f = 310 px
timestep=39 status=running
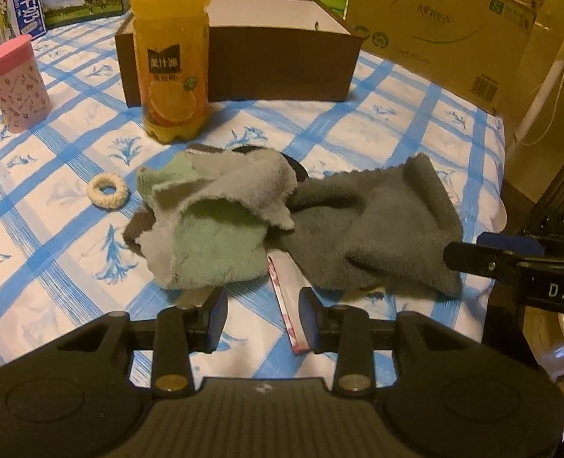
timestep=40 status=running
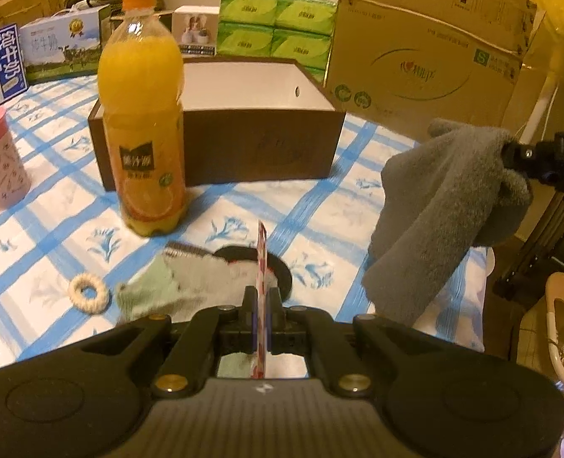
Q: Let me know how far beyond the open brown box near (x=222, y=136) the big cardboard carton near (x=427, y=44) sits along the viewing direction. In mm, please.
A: 106
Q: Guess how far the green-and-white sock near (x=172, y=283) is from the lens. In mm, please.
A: 273
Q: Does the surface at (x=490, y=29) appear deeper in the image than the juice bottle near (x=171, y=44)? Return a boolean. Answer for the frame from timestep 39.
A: true
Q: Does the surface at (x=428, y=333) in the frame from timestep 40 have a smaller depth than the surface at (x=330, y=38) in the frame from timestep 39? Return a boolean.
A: true
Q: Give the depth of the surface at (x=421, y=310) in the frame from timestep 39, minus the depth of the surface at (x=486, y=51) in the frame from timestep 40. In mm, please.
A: -155
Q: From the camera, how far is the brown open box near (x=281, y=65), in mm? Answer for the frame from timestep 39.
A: 391
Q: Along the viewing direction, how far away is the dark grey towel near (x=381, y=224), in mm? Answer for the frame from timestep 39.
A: 267
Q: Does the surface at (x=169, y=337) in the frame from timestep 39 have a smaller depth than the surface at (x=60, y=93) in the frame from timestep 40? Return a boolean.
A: true
